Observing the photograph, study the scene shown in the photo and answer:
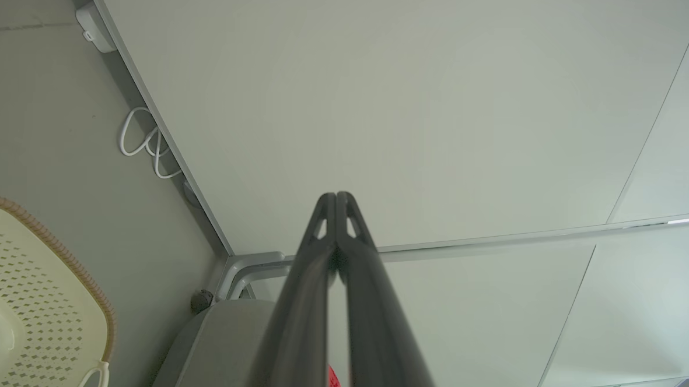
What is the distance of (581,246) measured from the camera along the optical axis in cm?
90.2

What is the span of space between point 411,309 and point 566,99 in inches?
33.32

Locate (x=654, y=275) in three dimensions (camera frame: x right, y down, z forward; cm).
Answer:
(107.0, 28.8, 94.8)

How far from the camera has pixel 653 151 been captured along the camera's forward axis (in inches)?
27.58

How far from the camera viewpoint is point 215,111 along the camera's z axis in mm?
664

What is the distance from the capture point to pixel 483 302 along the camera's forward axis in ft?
3.588

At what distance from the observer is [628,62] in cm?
58.6

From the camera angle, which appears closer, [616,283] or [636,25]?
[636,25]

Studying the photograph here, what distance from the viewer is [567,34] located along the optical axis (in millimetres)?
559

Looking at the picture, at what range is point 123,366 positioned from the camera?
596 mm

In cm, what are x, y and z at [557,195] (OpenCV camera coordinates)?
(60.5, 0.6, 80.1)

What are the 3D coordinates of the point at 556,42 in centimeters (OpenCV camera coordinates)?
(44.2, -31.5, 56.8)

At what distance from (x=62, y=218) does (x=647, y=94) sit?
125.9cm

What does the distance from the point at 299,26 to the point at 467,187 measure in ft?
1.915

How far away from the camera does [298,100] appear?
2.121 feet

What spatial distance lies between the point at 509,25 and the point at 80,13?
88.2 cm

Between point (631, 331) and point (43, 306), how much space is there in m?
1.837

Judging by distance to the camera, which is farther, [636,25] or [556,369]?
[556,369]

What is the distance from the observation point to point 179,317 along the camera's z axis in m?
0.788

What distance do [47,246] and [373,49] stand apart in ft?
2.016

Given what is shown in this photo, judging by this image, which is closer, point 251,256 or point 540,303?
point 251,256

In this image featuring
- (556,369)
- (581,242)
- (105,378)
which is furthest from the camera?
(556,369)

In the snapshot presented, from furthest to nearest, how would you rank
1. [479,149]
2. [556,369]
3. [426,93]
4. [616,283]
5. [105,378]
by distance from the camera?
[556,369] → [616,283] → [479,149] → [426,93] → [105,378]
